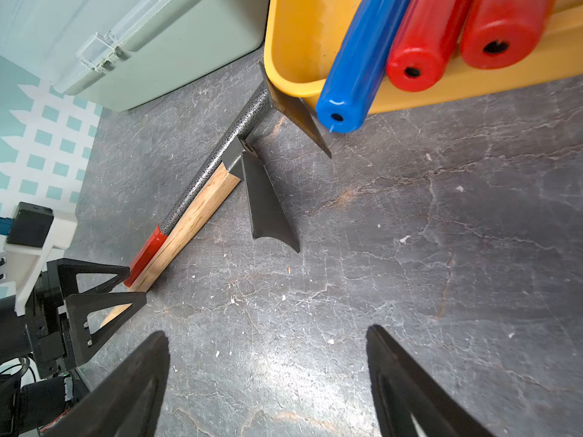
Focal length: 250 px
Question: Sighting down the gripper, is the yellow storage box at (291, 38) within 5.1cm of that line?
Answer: No.

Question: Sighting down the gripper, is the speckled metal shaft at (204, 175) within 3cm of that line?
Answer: No.

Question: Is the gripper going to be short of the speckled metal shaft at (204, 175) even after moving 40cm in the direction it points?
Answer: No.

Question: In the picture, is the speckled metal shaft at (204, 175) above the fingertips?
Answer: Yes.

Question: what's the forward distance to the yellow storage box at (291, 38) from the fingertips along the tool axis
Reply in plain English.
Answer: The remaining forward travel before the fingers are even with the yellow storage box at (291, 38) is 19.8cm.

